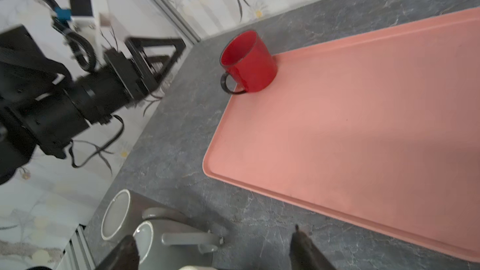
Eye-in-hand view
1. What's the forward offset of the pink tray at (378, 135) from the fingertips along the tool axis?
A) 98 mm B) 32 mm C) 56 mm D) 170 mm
D) 170 mm
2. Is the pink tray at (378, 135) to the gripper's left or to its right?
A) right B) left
A) right
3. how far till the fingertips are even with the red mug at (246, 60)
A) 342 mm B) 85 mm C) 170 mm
A) 342 mm
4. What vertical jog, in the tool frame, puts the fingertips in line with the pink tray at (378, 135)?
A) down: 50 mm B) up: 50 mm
A) down: 50 mm
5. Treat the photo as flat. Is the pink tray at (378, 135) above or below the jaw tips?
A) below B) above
B) above
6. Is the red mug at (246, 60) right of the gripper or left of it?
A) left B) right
B) right
